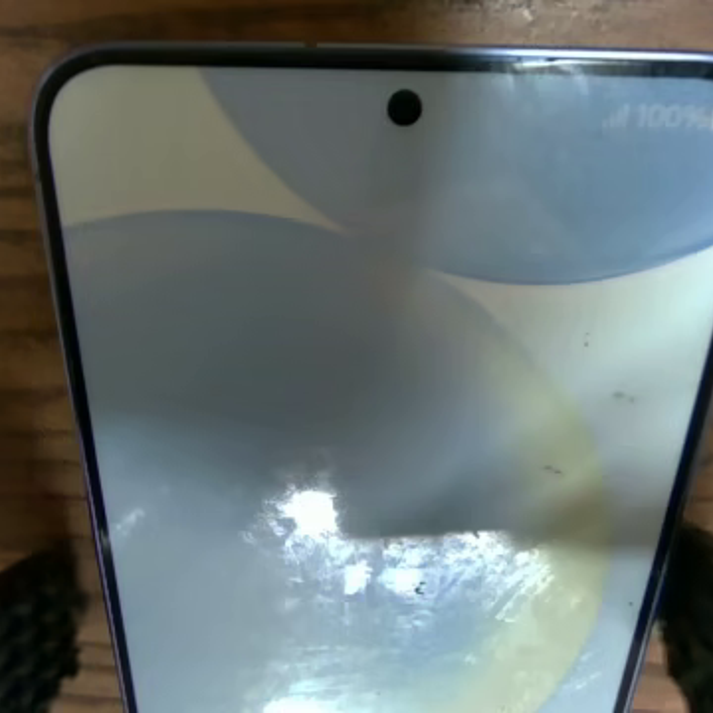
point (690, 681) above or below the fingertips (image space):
below
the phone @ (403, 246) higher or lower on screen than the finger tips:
higher
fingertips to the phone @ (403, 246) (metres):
0.052
